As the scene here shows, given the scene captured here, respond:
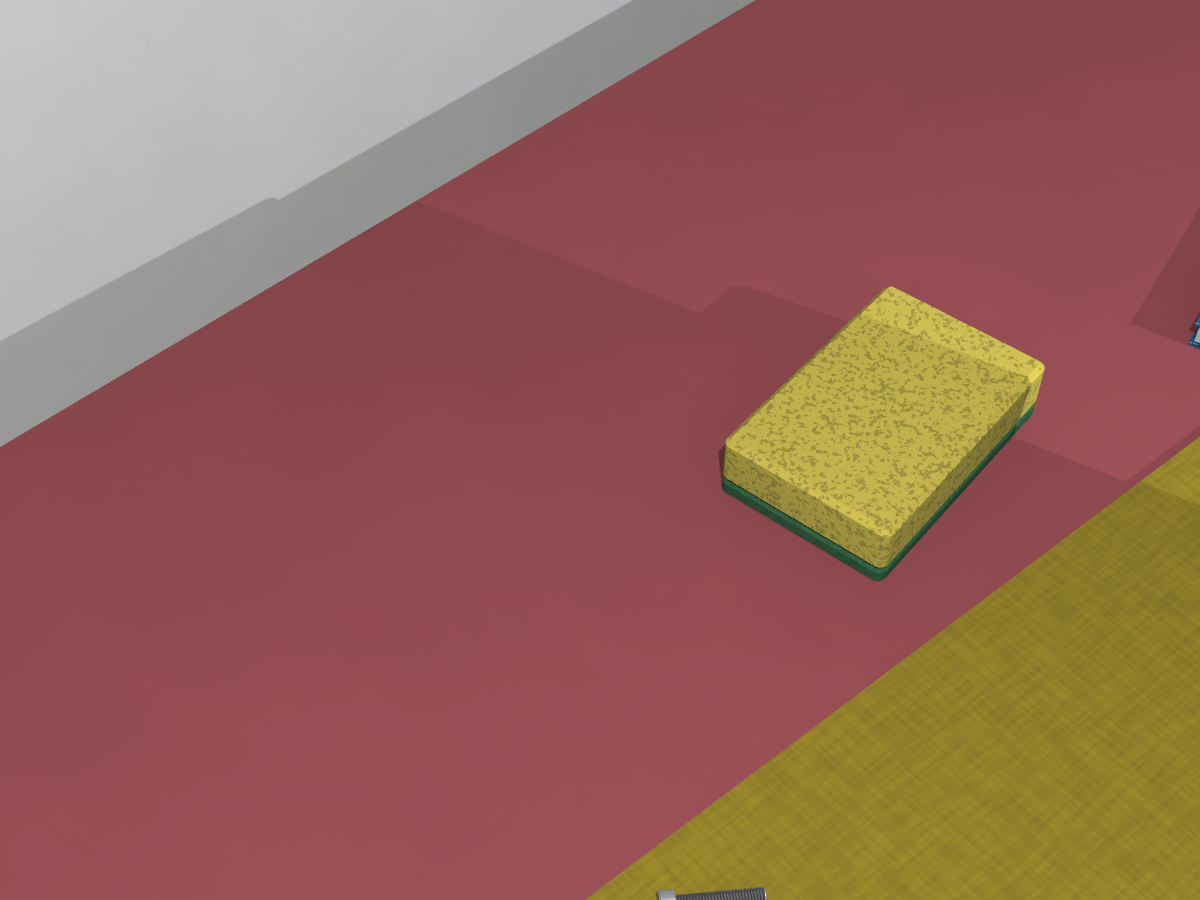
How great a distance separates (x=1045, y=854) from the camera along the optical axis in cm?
50.3

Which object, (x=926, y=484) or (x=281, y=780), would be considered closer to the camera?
(x=281, y=780)

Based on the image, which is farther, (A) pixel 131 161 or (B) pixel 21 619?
(A) pixel 131 161

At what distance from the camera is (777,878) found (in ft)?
1.63

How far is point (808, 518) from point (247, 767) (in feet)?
0.64

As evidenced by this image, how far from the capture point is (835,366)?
0.60 meters

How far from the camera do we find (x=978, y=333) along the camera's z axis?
61.5cm

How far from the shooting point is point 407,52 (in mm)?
753

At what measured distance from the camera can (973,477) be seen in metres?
0.60

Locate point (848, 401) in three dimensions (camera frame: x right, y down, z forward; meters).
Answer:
(0.084, -0.016, 0.592)

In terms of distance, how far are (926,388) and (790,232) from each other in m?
0.12

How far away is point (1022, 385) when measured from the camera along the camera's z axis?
59.8cm

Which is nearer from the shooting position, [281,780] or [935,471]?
[281,780]

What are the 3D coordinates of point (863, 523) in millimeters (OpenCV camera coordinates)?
(84, 23, 558)

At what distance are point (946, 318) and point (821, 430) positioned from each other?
7.3cm

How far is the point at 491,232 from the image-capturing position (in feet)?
2.26

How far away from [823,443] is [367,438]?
0.16 meters
